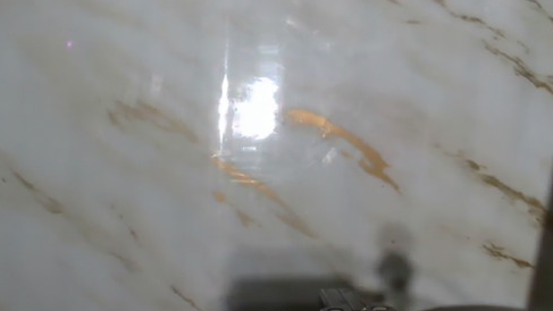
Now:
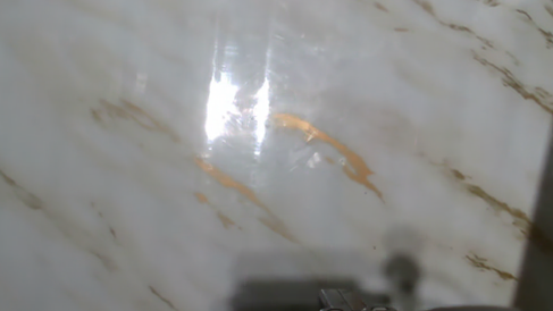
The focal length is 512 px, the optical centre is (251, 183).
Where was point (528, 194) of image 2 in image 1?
[543, 182]
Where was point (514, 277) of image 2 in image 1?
[531, 265]
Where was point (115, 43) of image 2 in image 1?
[128, 45]
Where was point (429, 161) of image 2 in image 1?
[444, 153]
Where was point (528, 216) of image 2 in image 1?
[543, 204]
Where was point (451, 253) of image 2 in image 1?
[468, 243]
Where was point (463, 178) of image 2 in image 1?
[478, 168]
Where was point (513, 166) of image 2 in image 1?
[528, 154]
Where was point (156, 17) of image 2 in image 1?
[168, 17]
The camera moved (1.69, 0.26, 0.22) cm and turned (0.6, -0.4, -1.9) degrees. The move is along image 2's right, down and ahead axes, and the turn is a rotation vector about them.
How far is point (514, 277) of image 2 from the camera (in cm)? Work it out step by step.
In image 1: (531, 265)
Lens distortion: small
With the camera's turn undone = (531, 265) rotated by (-0.6, 0.4, 1.9) degrees = (533, 280)
Disparity in x = 533 - 514 = 19 px
Pixels from centre = 533 - 251 = 282 px
Depth = (focal length * move right - pixels from centre * move ahead) / disparity = (512 * 1.69 - 282 * 0.22) / 19 = (865.28 - 62.04) / 19 = 803.24 / 19 = 42.3 cm
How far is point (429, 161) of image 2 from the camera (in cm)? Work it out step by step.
In image 1: (444, 153)
Lens distortion: small
With the camera's turn undone = (444, 153) rotated by (-0.6, 0.4, 1.9) degrees = (449, 165)
Disparity in x = 449 - 429 = 20 px
Pixels from centre = 449 - 251 = 198 px
Depth = (focal length * move right - pixels from centre * move ahead) / disparity = (512 * 1.69 - 198 * 0.22) / 20 = (865.28 - 43.56) / 20 = 821.72 / 20 = 41.1 cm
